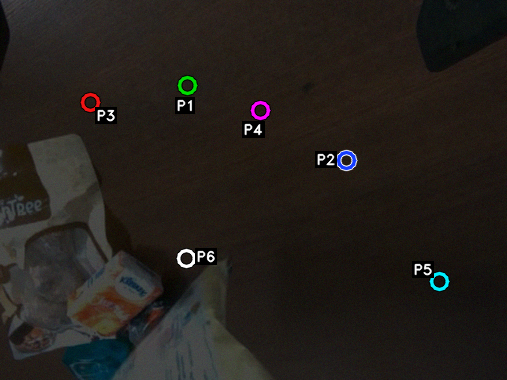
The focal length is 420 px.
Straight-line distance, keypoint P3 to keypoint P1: 8.0 cm.
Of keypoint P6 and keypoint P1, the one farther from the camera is keypoint P6.
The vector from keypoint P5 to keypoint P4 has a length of 20.7 cm.
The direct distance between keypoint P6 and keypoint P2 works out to 16.8 cm.
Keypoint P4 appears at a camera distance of 29.8 cm.
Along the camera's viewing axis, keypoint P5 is 35.9 cm out.
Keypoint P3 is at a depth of 30.9 cm.
